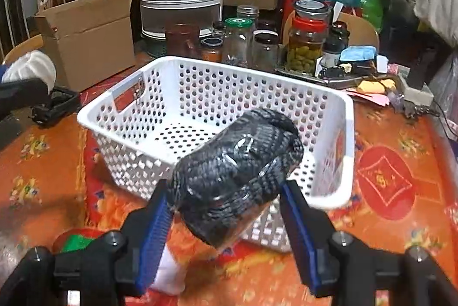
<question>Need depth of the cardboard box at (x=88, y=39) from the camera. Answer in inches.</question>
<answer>20.8 in.</answer>
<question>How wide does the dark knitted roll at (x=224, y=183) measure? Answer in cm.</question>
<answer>3.5 cm.</answer>
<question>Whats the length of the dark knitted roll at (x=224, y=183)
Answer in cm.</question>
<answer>6.3 cm.</answer>
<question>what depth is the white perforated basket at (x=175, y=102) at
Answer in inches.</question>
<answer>18.1 in.</answer>
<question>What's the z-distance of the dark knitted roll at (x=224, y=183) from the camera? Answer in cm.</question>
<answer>9.7 cm.</answer>
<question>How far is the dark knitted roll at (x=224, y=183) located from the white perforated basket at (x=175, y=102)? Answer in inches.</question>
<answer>14.8 in.</answer>
